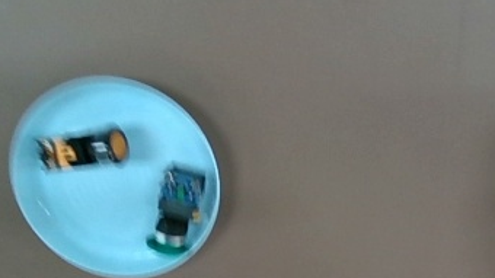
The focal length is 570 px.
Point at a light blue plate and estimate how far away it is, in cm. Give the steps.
Position in the image: (92, 213)
Edges: (38, 100), (192, 254)
Apparent size = √((192 − 38)² + (254 − 100)²) = 218 px
Real size ≈ 19.1 cm
Depth = focal length × real size / apparent size = 570 × 19.1 / 218 = 49.9 cm
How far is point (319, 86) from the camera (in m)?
0.500
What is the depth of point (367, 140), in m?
0.516
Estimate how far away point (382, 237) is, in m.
0.547
